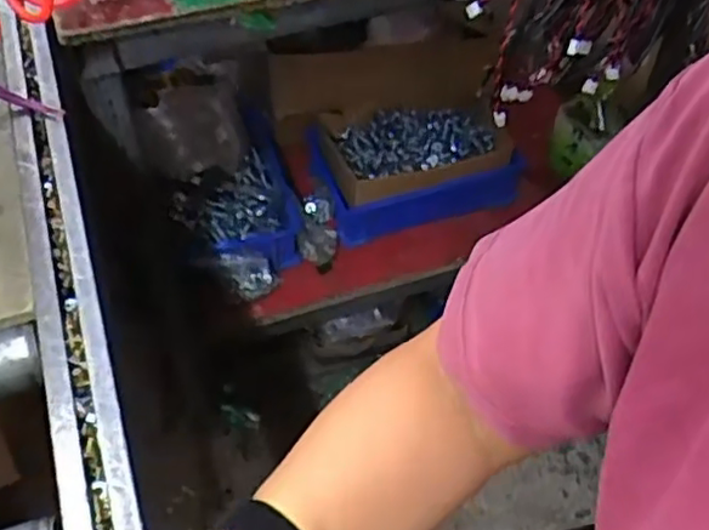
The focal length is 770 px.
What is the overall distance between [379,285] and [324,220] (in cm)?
13.0

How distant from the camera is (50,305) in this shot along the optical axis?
508 millimetres

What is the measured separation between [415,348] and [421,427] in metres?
0.047

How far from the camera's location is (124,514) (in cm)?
42.0

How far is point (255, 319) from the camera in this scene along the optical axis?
105.5 cm

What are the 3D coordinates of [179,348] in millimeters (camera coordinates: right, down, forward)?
(-264, 126, 1155)

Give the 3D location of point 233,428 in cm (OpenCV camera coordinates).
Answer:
(-19.6, 26.6, 124.5)

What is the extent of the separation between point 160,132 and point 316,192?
24.4 cm

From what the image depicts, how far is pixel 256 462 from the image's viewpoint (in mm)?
1277

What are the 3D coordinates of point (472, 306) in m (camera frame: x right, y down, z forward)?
(0.055, 0.019, 0.357)

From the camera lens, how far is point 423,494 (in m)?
0.361

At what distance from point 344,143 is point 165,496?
0.615m

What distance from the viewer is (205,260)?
100.5 cm

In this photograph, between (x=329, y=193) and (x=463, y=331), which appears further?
(x=329, y=193)

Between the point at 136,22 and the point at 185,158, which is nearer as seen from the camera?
the point at 136,22

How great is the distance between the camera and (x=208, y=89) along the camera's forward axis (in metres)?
1.053

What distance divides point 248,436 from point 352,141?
510 mm

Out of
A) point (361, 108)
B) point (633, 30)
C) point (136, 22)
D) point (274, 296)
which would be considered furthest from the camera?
point (361, 108)

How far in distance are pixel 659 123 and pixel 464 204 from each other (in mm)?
897

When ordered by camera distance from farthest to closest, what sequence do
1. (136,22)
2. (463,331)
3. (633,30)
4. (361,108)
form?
(361,108) > (633,30) > (136,22) > (463,331)

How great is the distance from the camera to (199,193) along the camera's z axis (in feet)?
3.617

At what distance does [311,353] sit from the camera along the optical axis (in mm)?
1261

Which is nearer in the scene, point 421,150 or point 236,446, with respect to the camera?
point 421,150
